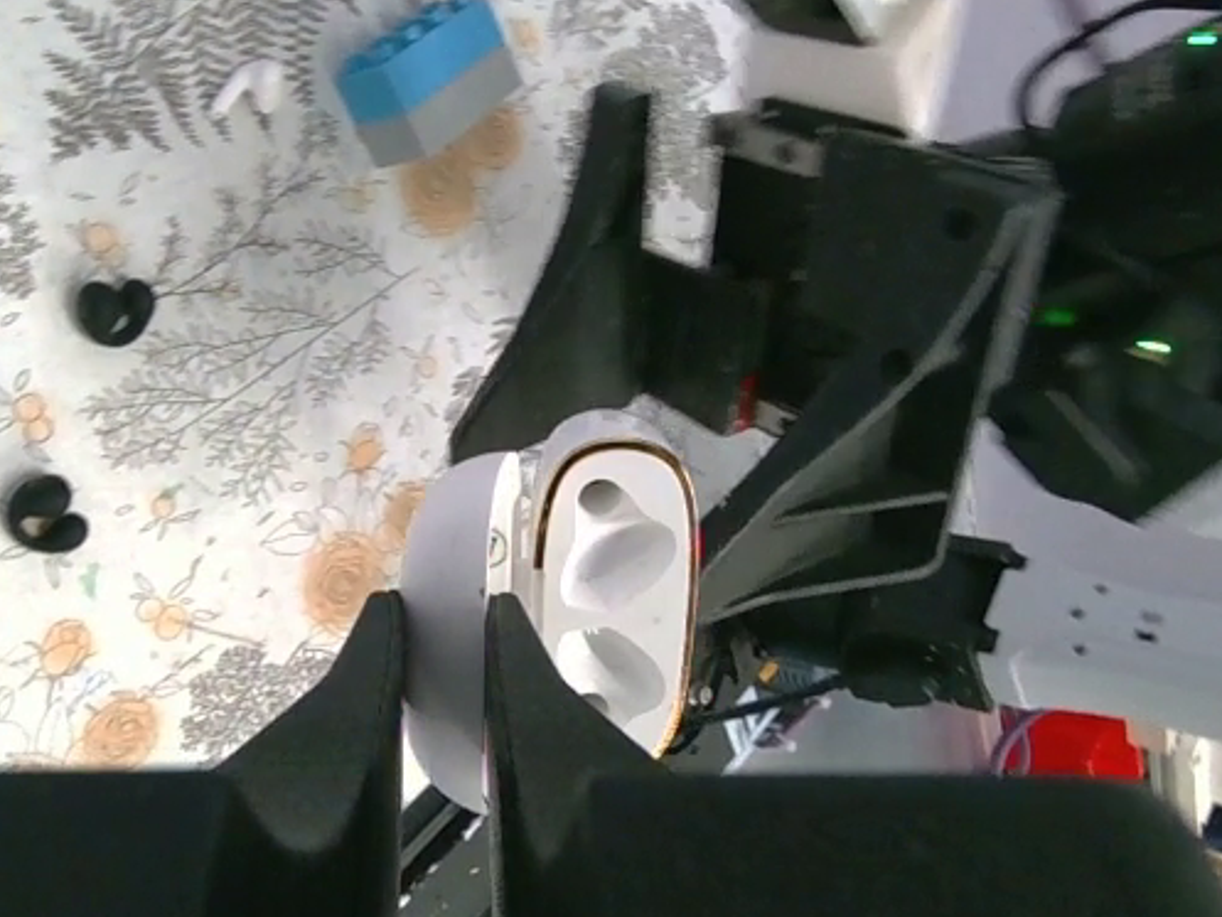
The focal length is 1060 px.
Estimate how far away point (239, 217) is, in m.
0.385
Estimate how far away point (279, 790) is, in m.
0.078
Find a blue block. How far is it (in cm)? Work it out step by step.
Location: (409, 65)
Edges: (346, 105), (490, 11)
Size in pixels = √((490 − 346)² + (105 − 11)²) = 172 px
Actual size ≈ 6.9 cm
Distance = focal length × actual size / size in pixels = 1060 × 6.9 / 172 = 42.5 cm
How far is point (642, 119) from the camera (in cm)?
30.5
